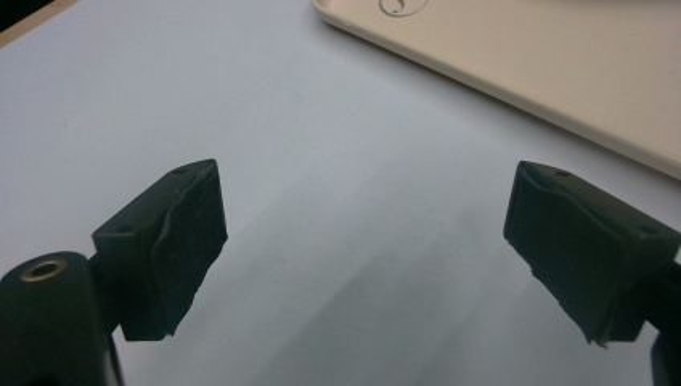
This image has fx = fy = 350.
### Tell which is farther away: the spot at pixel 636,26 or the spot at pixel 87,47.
The spot at pixel 87,47.

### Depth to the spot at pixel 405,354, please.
11 cm.

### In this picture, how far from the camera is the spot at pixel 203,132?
19 cm.

